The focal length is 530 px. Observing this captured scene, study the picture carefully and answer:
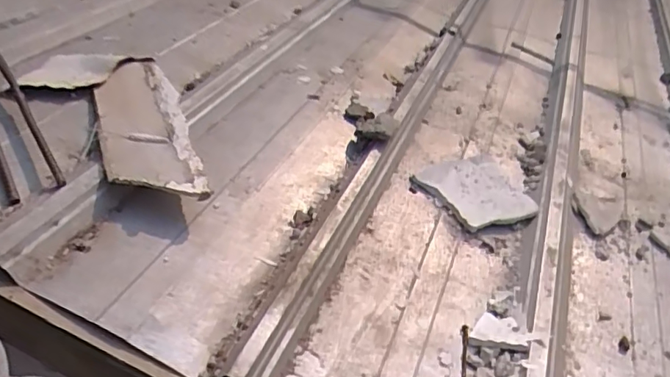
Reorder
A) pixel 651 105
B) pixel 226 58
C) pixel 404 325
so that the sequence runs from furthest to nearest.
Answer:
1. pixel 651 105
2. pixel 226 58
3. pixel 404 325

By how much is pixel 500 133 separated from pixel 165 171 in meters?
0.548

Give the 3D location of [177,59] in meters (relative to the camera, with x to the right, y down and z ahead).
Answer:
(-0.231, -0.190, 0.782)

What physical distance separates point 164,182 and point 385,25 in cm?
59.4

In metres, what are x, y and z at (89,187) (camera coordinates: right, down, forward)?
(-0.260, -0.001, 0.568)

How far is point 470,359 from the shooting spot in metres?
0.560

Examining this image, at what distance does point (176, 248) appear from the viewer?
56.6cm

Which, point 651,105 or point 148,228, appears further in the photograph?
point 651,105

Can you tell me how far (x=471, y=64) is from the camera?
3.322 ft

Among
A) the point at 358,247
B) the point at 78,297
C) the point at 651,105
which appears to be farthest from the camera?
the point at 651,105

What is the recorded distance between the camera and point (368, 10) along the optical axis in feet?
3.213

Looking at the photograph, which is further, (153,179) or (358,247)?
(358,247)

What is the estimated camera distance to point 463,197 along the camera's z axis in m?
0.736

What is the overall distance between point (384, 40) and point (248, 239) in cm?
54.8

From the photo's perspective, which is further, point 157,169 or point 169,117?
point 169,117

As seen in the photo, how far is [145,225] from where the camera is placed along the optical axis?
57.6 cm

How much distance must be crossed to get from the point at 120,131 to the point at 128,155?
4.6 centimetres

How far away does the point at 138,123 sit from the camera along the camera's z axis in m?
0.641

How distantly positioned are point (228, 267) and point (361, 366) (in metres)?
0.175

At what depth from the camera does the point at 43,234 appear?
1.717ft

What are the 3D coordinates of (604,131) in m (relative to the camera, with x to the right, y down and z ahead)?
(0.488, -0.104, 0.942)

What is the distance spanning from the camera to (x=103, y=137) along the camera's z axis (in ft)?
2.026

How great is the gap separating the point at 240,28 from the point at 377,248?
46.0 cm
